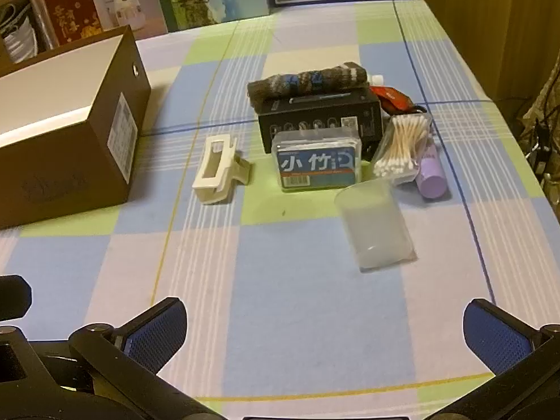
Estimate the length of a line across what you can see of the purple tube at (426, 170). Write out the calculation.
Actual size ≈ 4.6 cm
Opposite edges: (422, 155), (436, 198)
Size in the image = √((436 - 422)² + (198 - 155)²) = 45 px
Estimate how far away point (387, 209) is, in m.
0.405
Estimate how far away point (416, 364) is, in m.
0.304
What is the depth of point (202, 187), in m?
0.421
